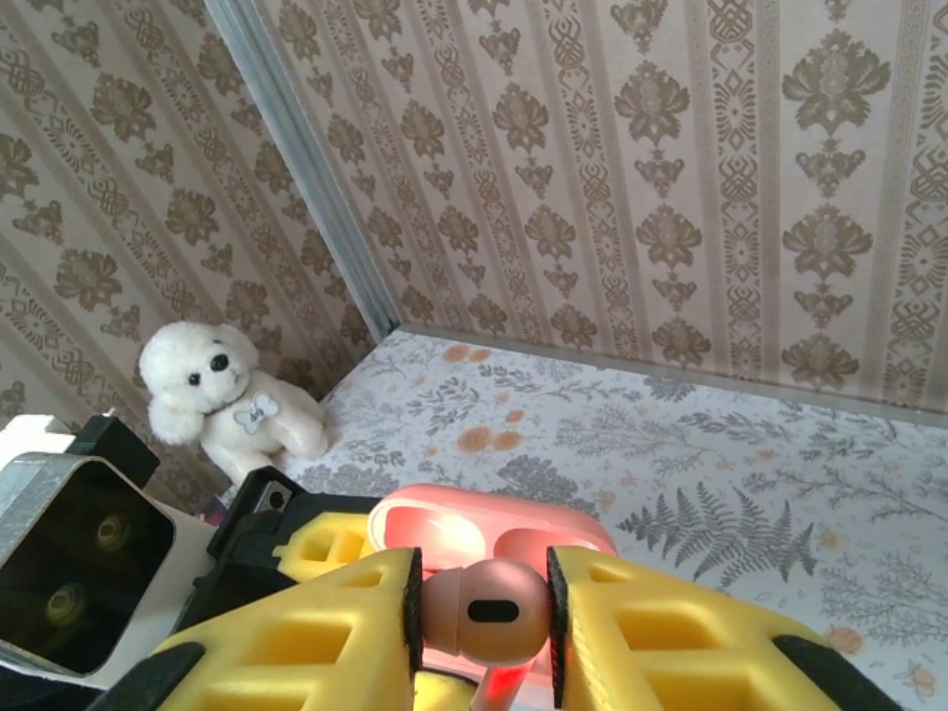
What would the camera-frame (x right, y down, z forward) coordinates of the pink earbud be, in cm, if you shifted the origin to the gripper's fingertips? (0.0, 0.2, -0.9)
